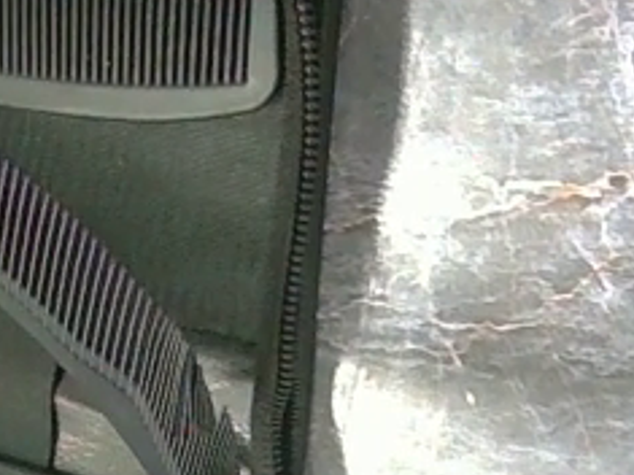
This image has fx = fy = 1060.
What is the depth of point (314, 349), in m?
0.179
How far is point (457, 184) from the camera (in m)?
0.162
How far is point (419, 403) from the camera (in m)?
0.178
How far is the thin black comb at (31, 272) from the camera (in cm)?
17.0
